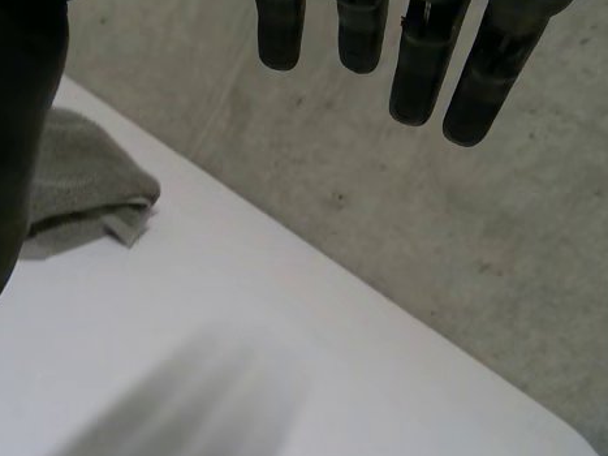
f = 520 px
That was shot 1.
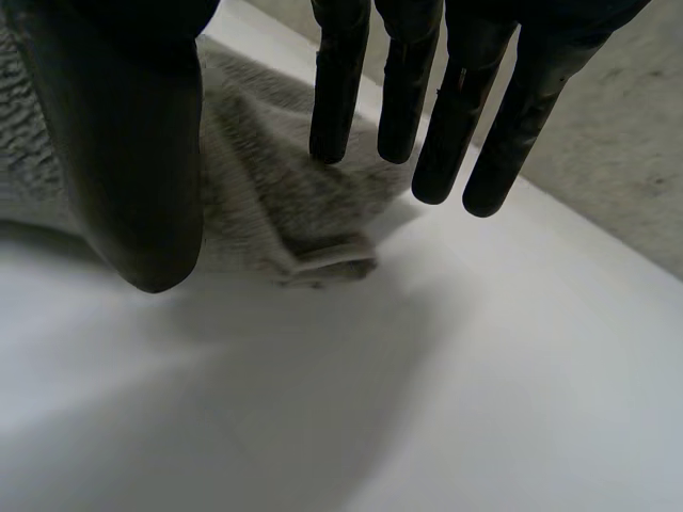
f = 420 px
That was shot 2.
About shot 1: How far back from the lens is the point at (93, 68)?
approximately 742 mm
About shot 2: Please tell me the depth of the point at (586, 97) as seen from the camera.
approximately 502 mm
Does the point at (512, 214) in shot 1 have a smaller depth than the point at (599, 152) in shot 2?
no
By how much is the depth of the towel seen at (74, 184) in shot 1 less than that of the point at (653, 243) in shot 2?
98 mm
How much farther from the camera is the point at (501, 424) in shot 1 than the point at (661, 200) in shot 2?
80 mm
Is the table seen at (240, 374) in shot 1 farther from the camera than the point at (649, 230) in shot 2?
no
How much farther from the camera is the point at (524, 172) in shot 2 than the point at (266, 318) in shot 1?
91 mm
